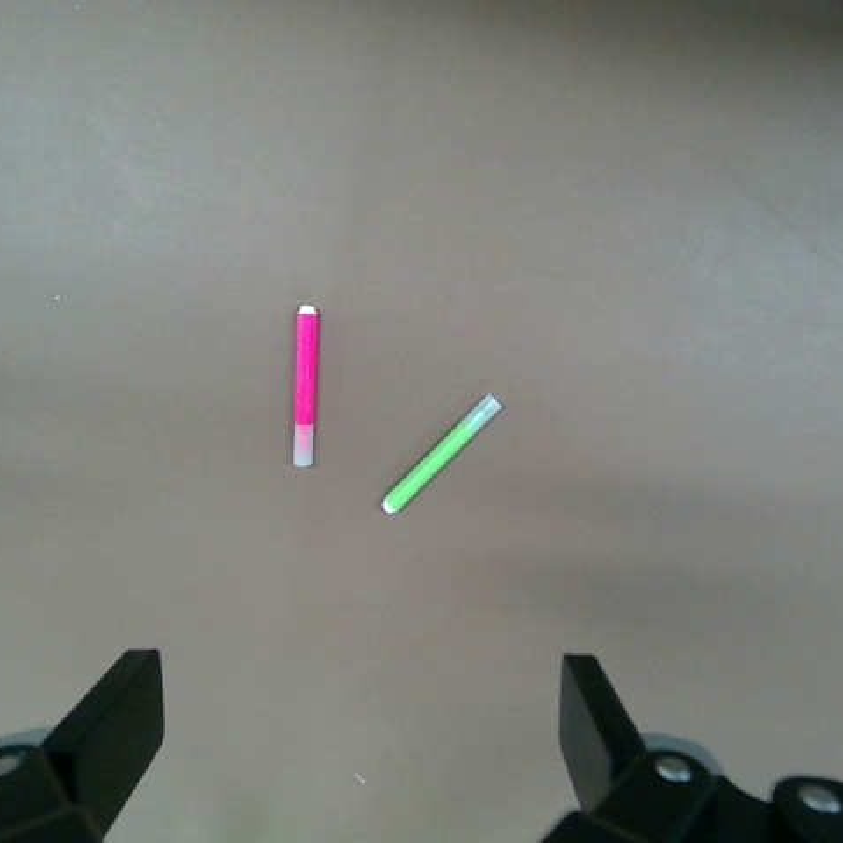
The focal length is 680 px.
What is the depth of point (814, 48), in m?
0.532
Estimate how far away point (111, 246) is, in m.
0.546
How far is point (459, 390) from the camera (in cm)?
57.2
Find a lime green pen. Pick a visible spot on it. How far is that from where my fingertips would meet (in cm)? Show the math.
Where the fingertips would meet: pixel (368, 671), depth ≈ 16.4 cm
Lime green pen: pixel (485, 411), depth ≈ 56.8 cm
Forward = object depth - fingertip depth = 56.8 - 16.4 = 40.4 cm
Right of the fingertips ≈ 7.1 cm
Down from the fingertips ≈ -7.0 cm
Distance = √(forward² + right² + down²) = √(40.4² + 7.1² + (-7.0)²) = 41.6 cm
